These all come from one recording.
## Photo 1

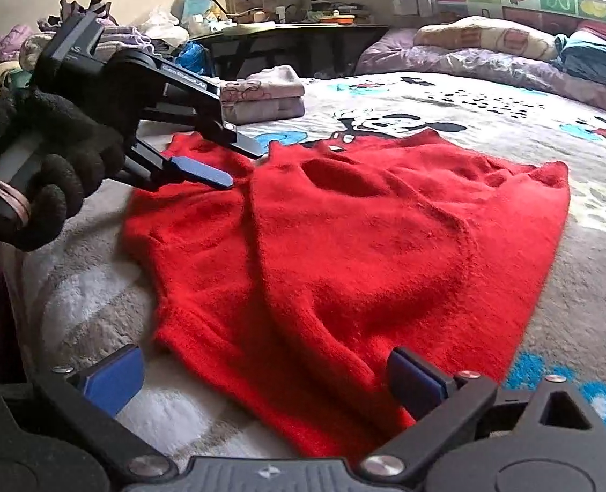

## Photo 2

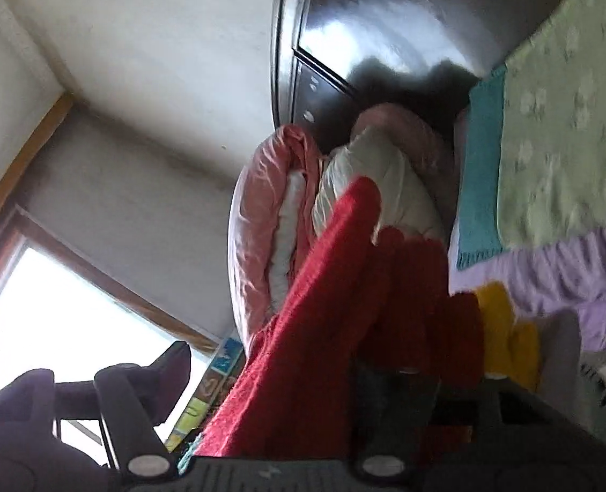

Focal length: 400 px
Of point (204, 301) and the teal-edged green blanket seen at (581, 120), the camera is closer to the teal-edged green blanket seen at (581, 120).
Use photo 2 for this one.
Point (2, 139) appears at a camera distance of 1623 millimeters.
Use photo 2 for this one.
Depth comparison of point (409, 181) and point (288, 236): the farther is point (288, 236).
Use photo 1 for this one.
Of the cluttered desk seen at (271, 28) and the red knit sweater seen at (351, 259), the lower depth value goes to the red knit sweater.
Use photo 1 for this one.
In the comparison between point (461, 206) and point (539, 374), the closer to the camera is point (539, 374).
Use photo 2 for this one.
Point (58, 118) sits 1850 millimeters from the camera.
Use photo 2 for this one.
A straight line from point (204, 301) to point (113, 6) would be 1291 millimeters long.
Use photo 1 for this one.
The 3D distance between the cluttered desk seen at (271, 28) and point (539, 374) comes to 1512 millimeters.
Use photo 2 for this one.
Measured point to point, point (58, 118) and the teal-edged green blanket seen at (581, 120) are 2326 millimeters apart.
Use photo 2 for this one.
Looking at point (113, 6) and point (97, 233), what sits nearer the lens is point (113, 6).
